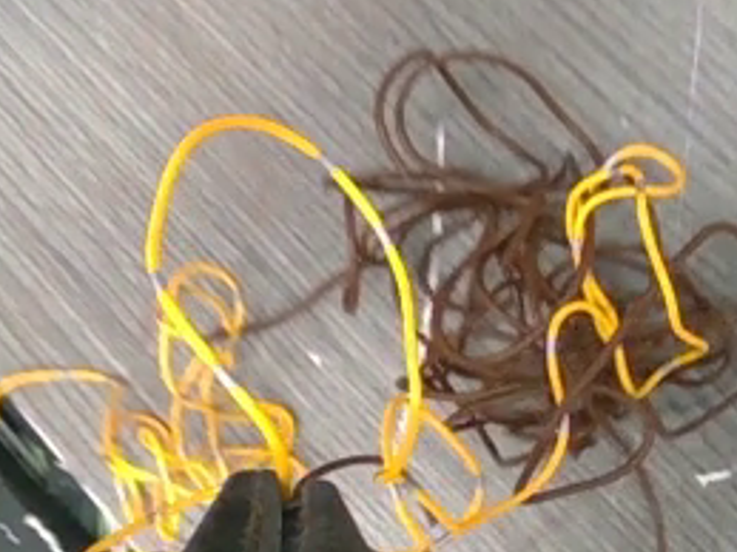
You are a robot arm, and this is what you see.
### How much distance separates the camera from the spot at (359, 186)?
That's 29.1 centimeters.

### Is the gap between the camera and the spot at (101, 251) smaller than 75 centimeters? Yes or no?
yes

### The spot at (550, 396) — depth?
Roughly 27.2 centimeters from the viewpoint.

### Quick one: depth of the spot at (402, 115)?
Roughly 29.1 centimeters from the viewpoint.

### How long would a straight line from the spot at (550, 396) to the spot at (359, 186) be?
I'd say 6.6 centimeters.

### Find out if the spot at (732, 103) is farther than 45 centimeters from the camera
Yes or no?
no

